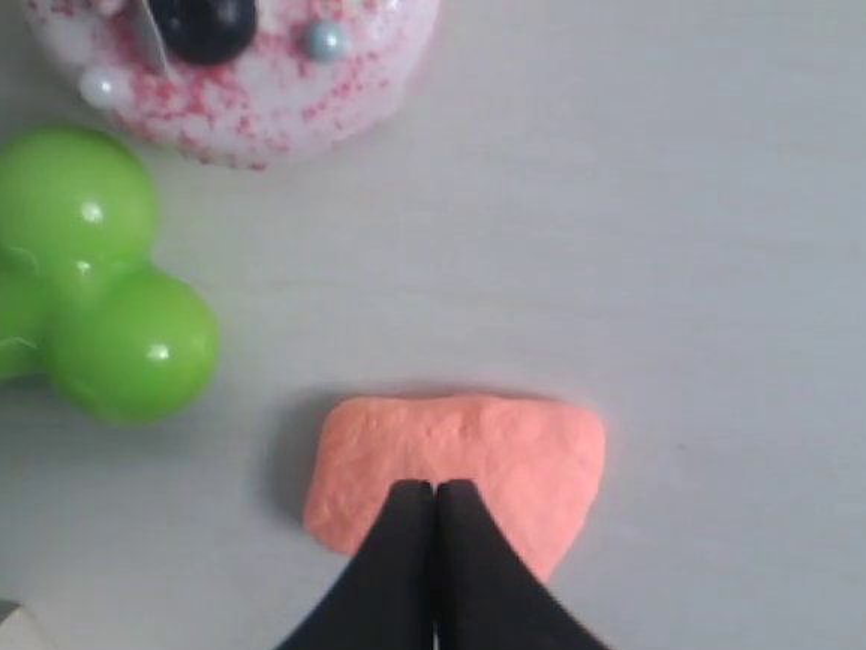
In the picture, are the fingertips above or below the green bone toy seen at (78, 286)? Below
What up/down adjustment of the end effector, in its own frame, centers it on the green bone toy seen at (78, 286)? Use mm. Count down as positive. -34
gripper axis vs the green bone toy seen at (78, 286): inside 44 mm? No
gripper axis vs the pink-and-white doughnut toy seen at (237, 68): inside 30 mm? No
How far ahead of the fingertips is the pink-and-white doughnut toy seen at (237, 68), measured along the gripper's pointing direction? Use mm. 15
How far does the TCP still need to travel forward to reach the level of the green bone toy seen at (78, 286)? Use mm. 28
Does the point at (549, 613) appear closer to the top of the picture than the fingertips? No
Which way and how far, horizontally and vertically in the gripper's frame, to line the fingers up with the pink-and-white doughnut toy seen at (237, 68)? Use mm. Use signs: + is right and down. (-29, -72)
